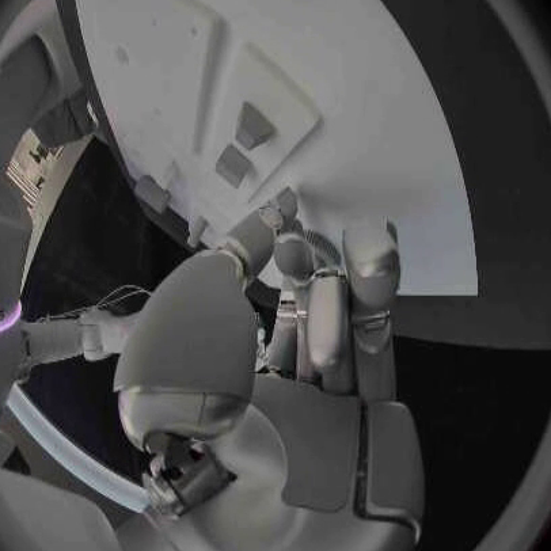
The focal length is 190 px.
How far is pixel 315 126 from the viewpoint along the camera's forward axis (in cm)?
8.8

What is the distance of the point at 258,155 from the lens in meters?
0.113

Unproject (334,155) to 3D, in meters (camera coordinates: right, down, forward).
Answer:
(0.036, -0.057, 0.097)

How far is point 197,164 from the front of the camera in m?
0.165

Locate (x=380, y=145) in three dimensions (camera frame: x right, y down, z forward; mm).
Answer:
(56, -54, 78)

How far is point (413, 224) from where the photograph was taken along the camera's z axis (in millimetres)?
102

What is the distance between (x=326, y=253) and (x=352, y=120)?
99mm

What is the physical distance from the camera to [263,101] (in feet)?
0.259

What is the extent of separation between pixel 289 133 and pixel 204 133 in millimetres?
84

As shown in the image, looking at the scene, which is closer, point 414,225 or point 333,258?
point 414,225

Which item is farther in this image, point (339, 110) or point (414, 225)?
point (414, 225)

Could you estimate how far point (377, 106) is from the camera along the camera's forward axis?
0.209ft

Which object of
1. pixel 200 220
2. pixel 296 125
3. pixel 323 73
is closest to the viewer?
pixel 323 73

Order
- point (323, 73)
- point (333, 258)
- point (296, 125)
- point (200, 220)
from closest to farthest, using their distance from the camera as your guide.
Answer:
point (323, 73)
point (296, 125)
point (333, 258)
point (200, 220)

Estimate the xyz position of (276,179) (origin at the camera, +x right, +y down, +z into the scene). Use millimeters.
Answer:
(1, -61, 137)

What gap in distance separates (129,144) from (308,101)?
0.823 ft

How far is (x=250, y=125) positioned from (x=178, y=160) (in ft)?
0.457

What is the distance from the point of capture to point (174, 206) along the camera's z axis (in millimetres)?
305

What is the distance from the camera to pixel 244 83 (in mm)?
74

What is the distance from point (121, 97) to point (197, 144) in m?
0.098

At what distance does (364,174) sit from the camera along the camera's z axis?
0.097 m

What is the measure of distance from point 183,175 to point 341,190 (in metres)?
0.187

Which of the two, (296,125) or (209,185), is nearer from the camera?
(296,125)
